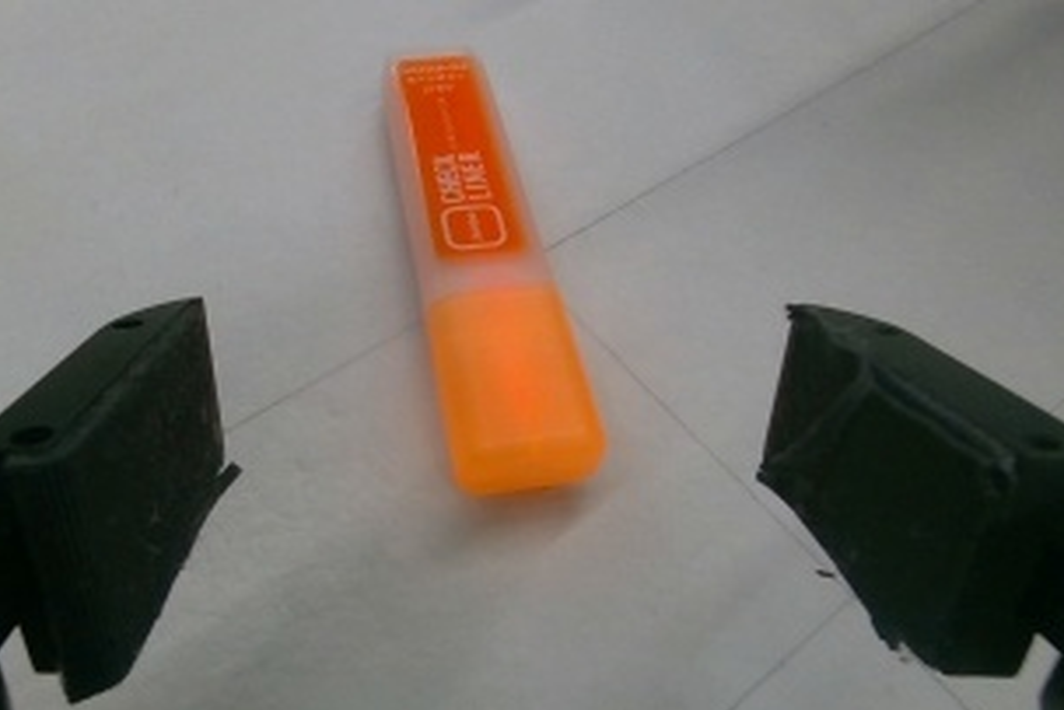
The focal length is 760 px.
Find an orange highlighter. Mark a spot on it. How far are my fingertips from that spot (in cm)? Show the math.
Where the fingertips would meet: pixel (478, 387), depth ≈ 10.8 cm
Orange highlighter: pixel (523, 428), depth ≈ 12.7 cm
Forward = object depth − fingertip depth = 12.7 − 10.8 = 1.9 cm
Right of the fingertips ≈ 0.8 cm
Down from the fingertips ≈ 0.6 cm
Distance = √(forward² + right² + down²) = √(1.9² + 0.8² + 0.6²) = 2.1 cm
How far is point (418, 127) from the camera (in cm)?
16.5
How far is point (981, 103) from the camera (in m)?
0.200
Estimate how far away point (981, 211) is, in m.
0.180
